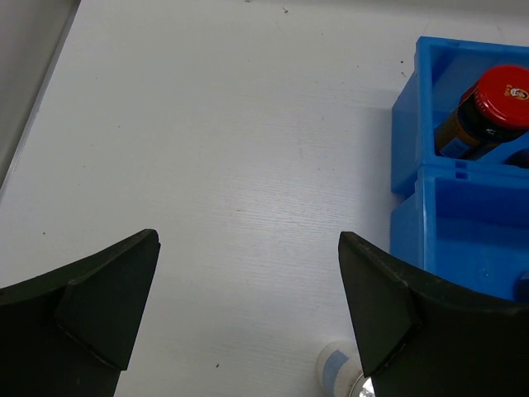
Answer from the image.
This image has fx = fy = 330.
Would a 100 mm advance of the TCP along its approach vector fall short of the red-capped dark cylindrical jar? Yes
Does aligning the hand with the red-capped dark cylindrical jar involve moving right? Yes
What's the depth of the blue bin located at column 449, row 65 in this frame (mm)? 363
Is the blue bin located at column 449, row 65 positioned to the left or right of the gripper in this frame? right
